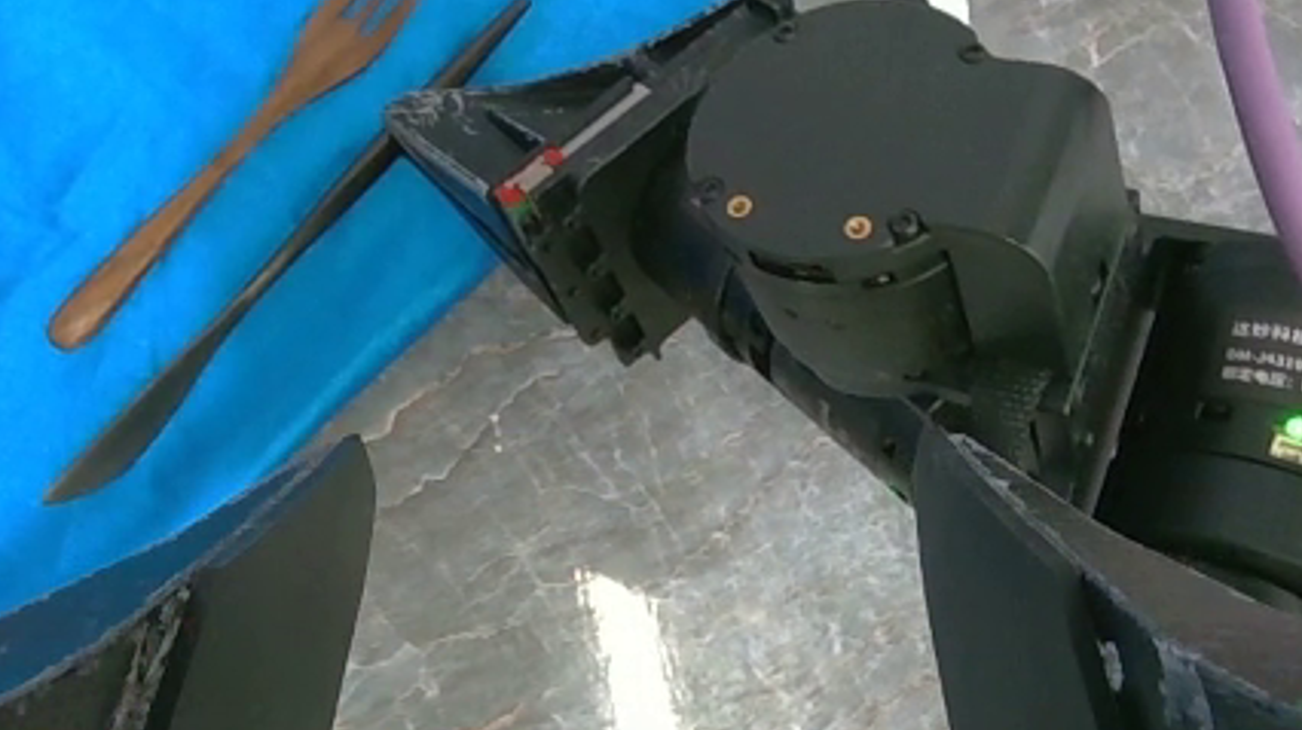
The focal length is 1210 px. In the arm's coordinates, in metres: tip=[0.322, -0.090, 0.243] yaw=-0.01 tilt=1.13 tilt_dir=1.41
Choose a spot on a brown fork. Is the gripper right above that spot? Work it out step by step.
Brown fork: at (368, 7)
Where the gripper would land: (410, 545)
Gap right in the image ≈ -0.023 m
Gap up in the image ≈ 0.170 m
Image right, in the arm's axes = (cos(yaw), sin(yaw)) = (cos(-0.01), sin(-0.01)) = (1.000, -0.010)
Image up, in the arm's axes = (-sin(yaw), cos(yaw)) = (0.010, 1.000)
Move = gap right * image right + gap up * image up = -0.023 * (1.000, -0.010) + 0.170 * (0.010, 1.000) = (-0.021, 0.170) m
Target = tip + move = (0.322, -0.090) + (-0.021, 0.170) = (0.301, 0.080) m
Distance to move = sqrt((-0.021)^2 + 0.170^2) = 0.171 m
Lined up (within 0.02 m)? 0.171 >= 0.02, so no
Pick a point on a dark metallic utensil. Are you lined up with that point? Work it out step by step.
Dark metallic utensil: at (129, 435)
Where the gripper would land: (410, 545)
Gap right in the image ≈ -0.081 m
Gap up in the image ≈ 0.029 m
Image right, in the arm's axes = (cos(yaw), sin(yaw)) = (cos(-0.01), sin(-0.01)) = (1.000, -0.010)
Image up, in the arm's axes = (-sin(yaw), cos(yaw)) = (0.010, 1.000)
Move = gap right * image right + gap up * image up = -0.081 * (1.000, -0.010) + 0.029 * (0.010, 1.000) = (-0.081, 0.030) m
Target = tip + move = (0.322, -0.090) + (-0.081, 0.030) = (0.241, -0.060) m
Distance to move = sqrt((-0.081)^2 + 0.030^2) = 0.086 m
Lined up (within 0.02 m)? 0.086 >= 0.02, so no
